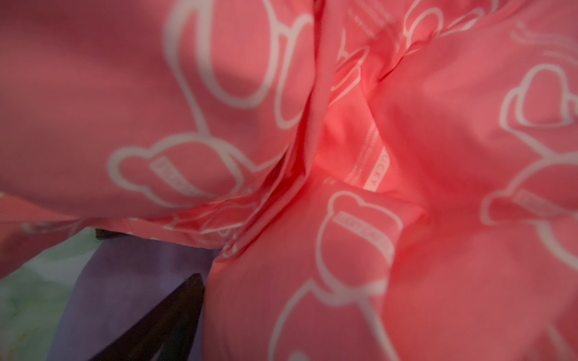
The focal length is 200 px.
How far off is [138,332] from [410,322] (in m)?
0.08

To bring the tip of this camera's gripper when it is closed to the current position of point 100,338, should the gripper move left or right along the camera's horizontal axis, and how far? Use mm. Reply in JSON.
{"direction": "left", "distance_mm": 110}

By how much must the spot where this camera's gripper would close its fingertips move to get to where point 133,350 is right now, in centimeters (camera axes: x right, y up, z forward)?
(-4.7, 0.2, -3.7)

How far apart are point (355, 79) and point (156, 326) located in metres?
0.11

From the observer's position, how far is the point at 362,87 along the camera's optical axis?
85mm

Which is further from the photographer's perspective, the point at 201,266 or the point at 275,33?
the point at 201,266

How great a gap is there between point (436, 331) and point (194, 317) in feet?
0.30

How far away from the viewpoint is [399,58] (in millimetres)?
84

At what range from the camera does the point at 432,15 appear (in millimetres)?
79

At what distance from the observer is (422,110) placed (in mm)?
77

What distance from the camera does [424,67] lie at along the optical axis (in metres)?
0.08

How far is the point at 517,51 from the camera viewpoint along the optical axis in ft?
0.24

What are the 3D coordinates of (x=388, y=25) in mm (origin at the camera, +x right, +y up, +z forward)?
(31, 48, 73)

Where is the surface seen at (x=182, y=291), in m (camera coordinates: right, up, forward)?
(-0.047, -0.046, 0.080)

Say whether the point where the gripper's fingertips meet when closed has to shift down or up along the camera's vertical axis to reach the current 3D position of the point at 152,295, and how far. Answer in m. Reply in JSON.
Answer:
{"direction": "down", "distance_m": 0.021}

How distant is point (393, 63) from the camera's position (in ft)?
0.28

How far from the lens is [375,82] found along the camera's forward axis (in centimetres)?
8.9

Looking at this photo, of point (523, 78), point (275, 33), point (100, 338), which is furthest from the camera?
point (100, 338)

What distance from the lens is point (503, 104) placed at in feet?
0.23

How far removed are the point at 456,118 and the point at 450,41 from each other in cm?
3.3

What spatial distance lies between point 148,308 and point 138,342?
78mm

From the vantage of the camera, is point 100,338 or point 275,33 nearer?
point 275,33

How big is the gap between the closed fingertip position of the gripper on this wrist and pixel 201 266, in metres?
0.07

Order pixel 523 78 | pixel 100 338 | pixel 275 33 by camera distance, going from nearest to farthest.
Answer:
pixel 275 33 → pixel 523 78 → pixel 100 338

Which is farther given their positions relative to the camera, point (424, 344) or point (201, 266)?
point (201, 266)

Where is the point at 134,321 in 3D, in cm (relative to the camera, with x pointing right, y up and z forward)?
(-9.6, -8.3, 11.6)
